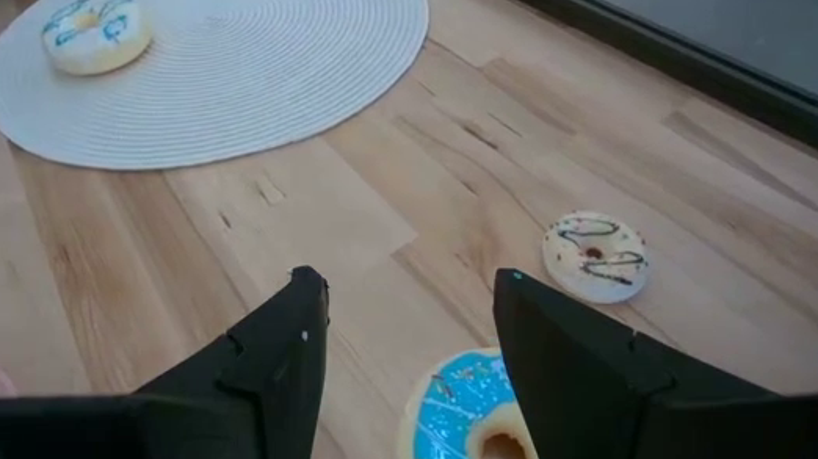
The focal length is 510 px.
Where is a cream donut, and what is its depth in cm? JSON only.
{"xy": [96, 32], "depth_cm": 38.0}
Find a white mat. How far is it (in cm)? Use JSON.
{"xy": [253, 43], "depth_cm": 41.1}
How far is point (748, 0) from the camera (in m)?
1.55
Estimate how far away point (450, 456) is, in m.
0.18
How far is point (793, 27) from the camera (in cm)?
144.4
